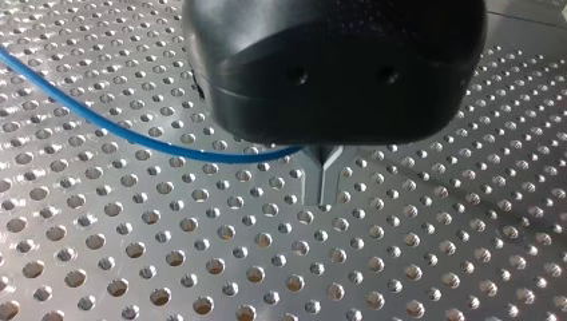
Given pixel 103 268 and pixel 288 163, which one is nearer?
pixel 103 268

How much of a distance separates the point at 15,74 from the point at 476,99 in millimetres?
326

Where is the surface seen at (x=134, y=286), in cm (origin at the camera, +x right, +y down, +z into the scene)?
(-7.0, 5.2, 18.6)

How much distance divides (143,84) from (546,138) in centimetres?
28.5

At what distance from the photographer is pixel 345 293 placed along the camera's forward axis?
0.196m

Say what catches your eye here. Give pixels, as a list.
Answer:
- rounded black housing [334,74]

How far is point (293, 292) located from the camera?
19.3 cm

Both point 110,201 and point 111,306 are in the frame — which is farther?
point 110,201

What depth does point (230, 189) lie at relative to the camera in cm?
22.7

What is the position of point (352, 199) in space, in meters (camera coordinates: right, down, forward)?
(0.037, 0.015, 0.233)

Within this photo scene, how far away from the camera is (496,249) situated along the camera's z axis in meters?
0.223

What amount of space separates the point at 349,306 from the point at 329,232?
0.135 feet

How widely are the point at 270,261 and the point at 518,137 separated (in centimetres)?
20.4

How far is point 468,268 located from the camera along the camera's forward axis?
21.6 centimetres

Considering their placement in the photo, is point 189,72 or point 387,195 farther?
point 189,72

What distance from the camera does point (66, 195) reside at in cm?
21.2

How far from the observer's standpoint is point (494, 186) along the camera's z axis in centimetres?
25.4

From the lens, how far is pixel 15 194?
0.209m
